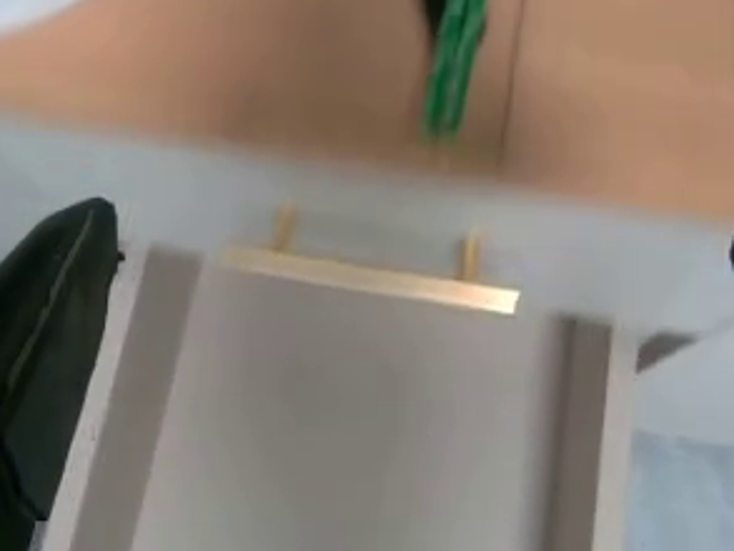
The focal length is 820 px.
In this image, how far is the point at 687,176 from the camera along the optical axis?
0.293 meters

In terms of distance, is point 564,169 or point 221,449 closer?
point 564,169

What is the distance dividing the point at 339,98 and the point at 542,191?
0.269 feet

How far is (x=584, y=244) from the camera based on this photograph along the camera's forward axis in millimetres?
321

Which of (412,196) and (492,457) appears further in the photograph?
(492,457)

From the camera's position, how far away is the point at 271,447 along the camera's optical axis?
65.7 cm

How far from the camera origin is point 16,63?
29.9 cm

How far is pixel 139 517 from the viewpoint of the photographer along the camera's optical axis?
24.81 inches

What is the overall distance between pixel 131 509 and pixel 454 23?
0.459 metres

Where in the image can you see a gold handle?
(364, 276)

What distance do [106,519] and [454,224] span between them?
14.56 inches

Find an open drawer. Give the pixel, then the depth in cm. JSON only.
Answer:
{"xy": [351, 477], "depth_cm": 65.2}

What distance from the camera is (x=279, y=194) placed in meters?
0.327

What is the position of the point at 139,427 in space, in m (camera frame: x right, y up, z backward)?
(-0.164, -0.109, -0.596)

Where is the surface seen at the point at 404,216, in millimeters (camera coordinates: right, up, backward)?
(15, 24, -324)

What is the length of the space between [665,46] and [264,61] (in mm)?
154

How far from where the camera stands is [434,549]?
637 mm

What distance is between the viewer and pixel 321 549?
25.17 inches
